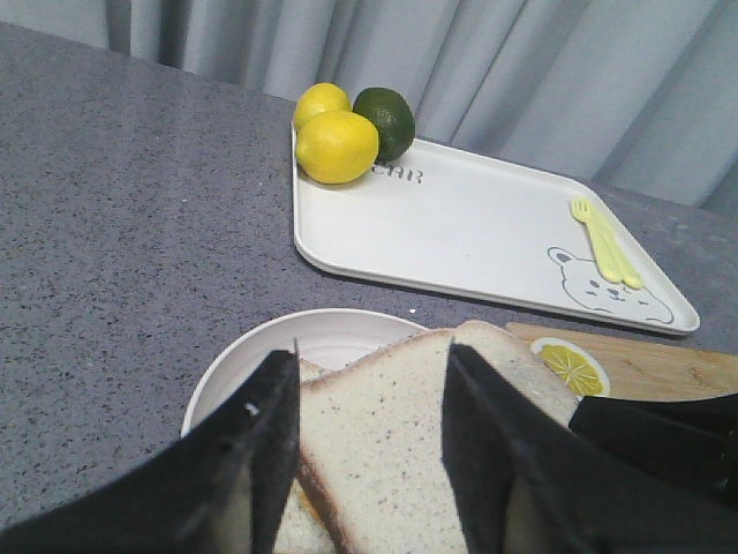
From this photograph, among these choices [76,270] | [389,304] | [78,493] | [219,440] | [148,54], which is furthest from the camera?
[148,54]

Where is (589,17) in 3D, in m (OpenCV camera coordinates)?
(0.268, -0.284, 0.695)

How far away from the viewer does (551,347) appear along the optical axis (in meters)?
0.40

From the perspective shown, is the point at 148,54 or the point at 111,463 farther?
the point at 148,54

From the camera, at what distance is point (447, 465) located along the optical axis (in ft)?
0.36

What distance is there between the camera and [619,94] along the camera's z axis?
0.72m

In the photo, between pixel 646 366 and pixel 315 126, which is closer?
pixel 646 366

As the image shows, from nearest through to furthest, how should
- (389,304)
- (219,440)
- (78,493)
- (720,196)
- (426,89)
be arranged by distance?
(219,440), (78,493), (389,304), (426,89), (720,196)

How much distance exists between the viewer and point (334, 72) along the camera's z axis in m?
0.68

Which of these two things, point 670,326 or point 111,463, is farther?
point 670,326

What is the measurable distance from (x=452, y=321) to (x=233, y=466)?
0.35 meters

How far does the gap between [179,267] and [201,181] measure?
111 millimetres

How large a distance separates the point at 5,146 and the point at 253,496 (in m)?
0.43

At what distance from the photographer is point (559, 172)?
743 millimetres

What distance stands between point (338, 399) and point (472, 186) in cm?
40.2

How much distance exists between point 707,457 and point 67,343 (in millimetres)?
303

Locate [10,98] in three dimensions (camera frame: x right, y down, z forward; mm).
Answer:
(-294, -125, 467)

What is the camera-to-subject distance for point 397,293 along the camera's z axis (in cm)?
42.1

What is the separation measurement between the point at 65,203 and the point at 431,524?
1.029ft

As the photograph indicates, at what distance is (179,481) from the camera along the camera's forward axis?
0.07 metres

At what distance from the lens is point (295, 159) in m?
0.51

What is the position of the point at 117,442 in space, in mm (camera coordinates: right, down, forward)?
(-117, 89, 265)

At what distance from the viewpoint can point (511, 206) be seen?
601 millimetres
